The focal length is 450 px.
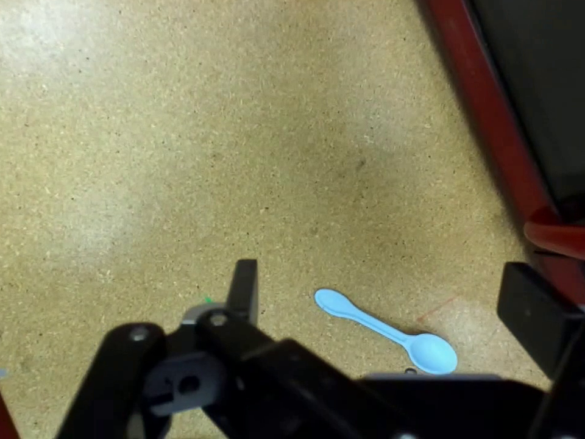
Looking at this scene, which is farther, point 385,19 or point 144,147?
point 385,19

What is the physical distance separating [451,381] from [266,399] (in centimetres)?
4.0

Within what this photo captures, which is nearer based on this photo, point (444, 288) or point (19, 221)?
point (19, 221)

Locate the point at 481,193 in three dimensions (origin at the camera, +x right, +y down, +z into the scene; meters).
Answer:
(0.177, -0.024, 0.417)

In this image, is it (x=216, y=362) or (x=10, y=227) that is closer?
(x=216, y=362)

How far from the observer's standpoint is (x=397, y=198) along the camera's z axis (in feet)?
1.32

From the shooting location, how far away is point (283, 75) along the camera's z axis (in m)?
0.38

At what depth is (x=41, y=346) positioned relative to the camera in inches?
13.61

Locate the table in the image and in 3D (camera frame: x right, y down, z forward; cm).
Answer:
[213,152], at (-6.5, -5.5, 36.9)

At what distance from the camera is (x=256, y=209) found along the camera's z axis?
0.38 metres

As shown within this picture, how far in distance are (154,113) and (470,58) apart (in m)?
0.26

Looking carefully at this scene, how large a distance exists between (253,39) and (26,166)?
204 millimetres

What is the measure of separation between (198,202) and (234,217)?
0.03 m

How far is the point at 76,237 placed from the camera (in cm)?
34.9

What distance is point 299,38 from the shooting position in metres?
0.38

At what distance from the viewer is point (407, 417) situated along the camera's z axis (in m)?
0.08

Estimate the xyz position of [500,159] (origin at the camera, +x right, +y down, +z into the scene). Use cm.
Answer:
(17.8, -5.1, 38.0)

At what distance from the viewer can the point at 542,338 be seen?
13.2cm
